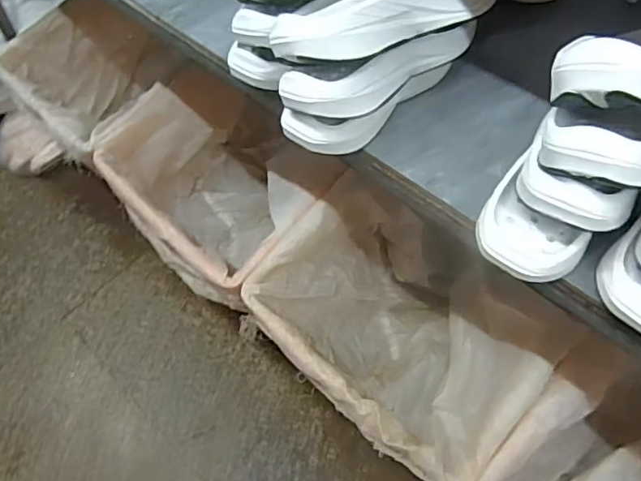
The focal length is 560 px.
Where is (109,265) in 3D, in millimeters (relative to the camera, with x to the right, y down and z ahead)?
(-623, 71, 1629)

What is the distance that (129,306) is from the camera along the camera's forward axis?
1.537 m

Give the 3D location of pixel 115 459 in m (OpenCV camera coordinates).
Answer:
(-0.484, 0.509, 1.350)

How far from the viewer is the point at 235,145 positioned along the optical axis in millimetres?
1454

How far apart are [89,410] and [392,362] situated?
0.765 m

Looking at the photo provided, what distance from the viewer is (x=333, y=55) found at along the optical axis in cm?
48.4

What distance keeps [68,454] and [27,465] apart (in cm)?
9.7

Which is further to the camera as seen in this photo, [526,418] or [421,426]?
[421,426]

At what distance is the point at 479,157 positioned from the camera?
583 mm

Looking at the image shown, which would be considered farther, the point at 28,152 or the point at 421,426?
the point at 28,152

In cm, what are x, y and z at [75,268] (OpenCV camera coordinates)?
(-71.8, 7.8, 162.0)

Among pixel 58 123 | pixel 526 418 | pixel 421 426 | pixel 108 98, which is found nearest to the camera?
pixel 526 418

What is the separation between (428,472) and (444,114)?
50.6 centimetres

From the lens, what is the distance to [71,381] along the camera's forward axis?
56.60 inches

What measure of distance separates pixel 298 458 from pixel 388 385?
364mm

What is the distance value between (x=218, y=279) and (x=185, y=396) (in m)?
0.538

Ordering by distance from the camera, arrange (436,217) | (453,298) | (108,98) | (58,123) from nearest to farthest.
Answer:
(436,217), (453,298), (58,123), (108,98)

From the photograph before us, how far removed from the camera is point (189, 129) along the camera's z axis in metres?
1.235

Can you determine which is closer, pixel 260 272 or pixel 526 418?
pixel 526 418

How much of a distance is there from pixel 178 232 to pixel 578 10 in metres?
0.764

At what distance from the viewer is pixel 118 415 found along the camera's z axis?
1.399 meters

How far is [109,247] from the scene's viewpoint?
1.662 metres

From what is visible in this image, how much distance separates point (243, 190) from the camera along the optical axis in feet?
4.990
